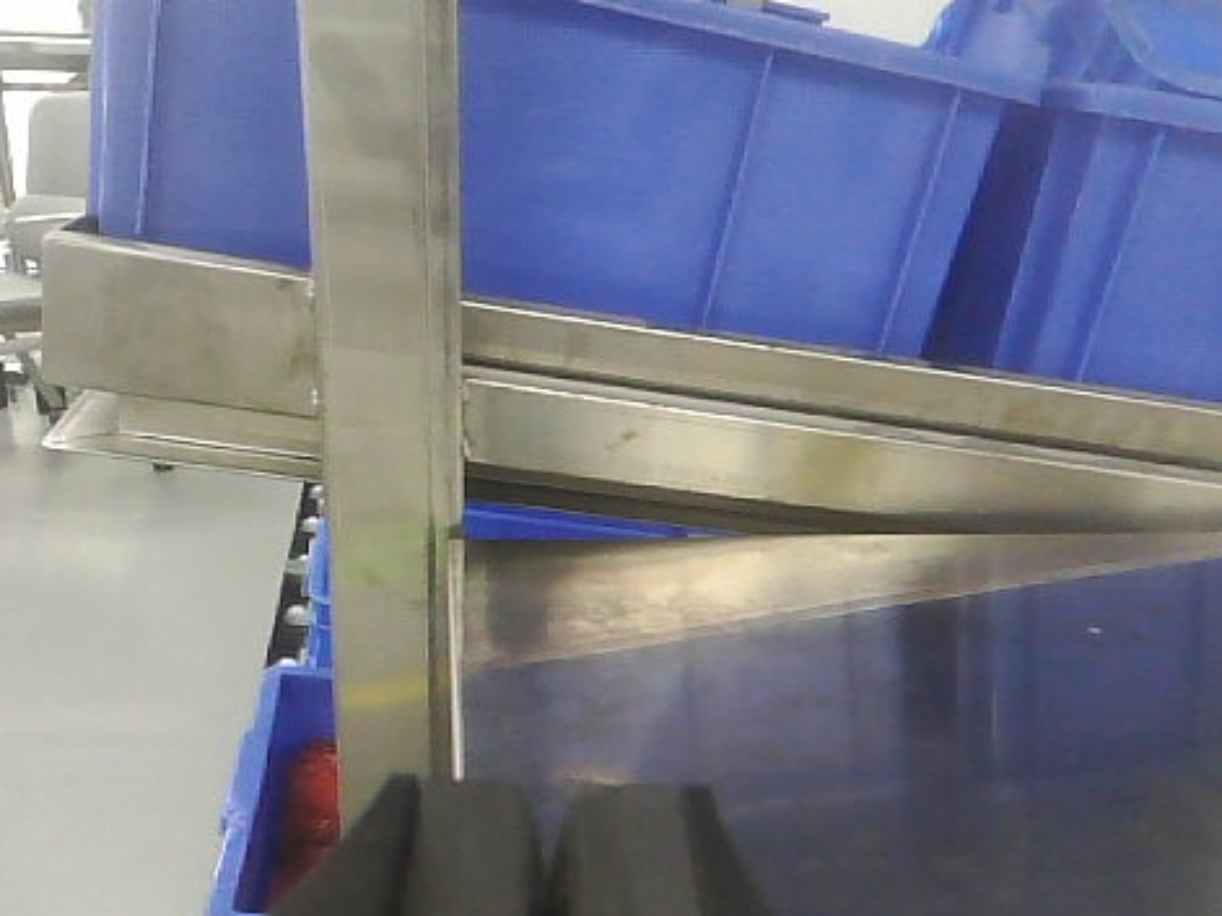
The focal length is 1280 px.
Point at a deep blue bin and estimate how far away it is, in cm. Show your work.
Position in the image: (1174, 245)
Endpoints: (1150, 388), (1193, 98)
Size in pixels = √((1193 - 1150)² + (388 - 98)²) = 293 px
Physical size ≈ 14.8 cm
Depth = focal length · physical size / size in pixels = 1280 · 14.8 / 293 = 64.7 cm
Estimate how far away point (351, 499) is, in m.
0.585
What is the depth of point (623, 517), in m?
0.627
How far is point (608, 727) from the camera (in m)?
0.420
